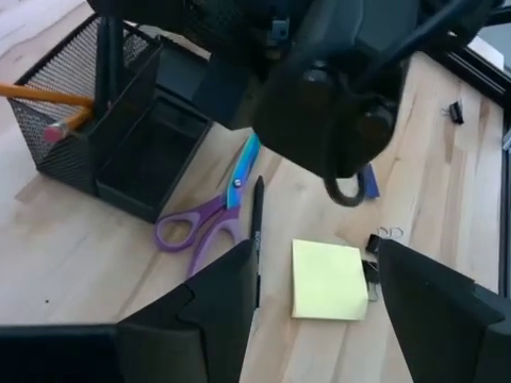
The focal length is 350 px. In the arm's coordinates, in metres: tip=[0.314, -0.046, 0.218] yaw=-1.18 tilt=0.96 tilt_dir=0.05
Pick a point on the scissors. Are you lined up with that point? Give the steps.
Scissors: at (204, 217)
Where the gripper would land if lowered vertically: (185, 342)
Offset right in the picture ≈ 0.000 m
Offset up in the picture ≈ 0.108 m
Picture right, in the arm's axes = (cos(yaw), sin(yaw)) = (cos(-1.18), sin(-1.18)) = (0.381, -0.925)
Picture up, in the arm's axes = (-sin(yaw), cos(yaw)) = (0.925, 0.381)
Move = offset right · picture right + offset up · picture up = 0.000 · (0.381, -0.925) + 0.108 · (0.925, 0.381) = (0.100, 0.041) m
Goal = tip + move = (0.314, -0.046) + (0.100, 0.041) = (0.414, -0.005) m
Distance to move = √(0.100² + 0.041²) = 0.108 m
Lined up (within 0.02 m)? 0.108 ≥ 0.02, so no
